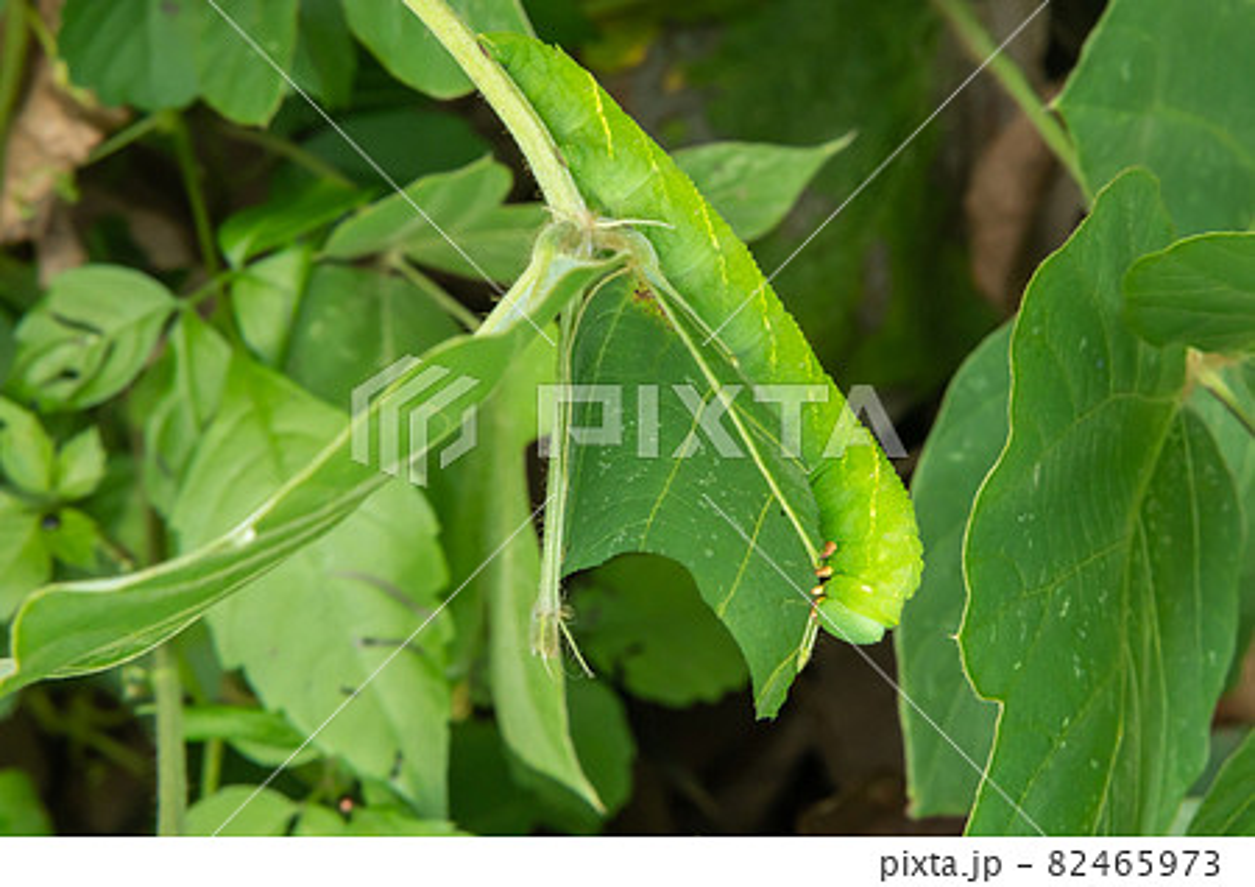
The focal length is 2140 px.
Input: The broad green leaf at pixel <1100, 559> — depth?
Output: 0.249 metres.
